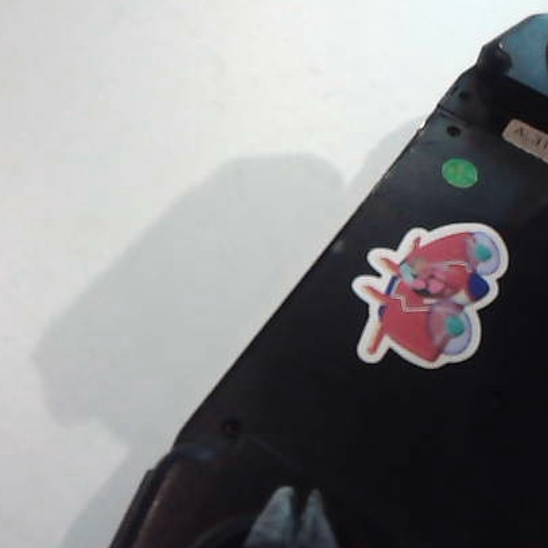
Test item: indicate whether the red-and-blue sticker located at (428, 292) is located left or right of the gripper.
right
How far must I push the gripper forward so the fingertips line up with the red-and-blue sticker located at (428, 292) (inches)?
2.5
